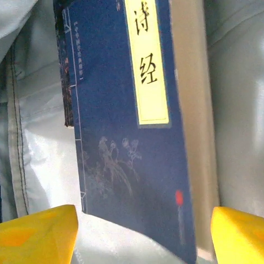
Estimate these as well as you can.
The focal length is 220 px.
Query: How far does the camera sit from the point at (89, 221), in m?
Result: It's roughly 0.247 m from the lens.
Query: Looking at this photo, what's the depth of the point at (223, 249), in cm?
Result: The depth is 7.8 cm.
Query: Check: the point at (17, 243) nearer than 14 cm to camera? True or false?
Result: true
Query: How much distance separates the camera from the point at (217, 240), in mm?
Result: Roughly 84 mm.
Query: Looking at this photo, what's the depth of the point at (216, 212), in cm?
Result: The camera is 8.4 cm from the point at (216, 212).
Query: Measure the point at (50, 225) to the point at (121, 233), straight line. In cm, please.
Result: Best guess: 16.2 cm.
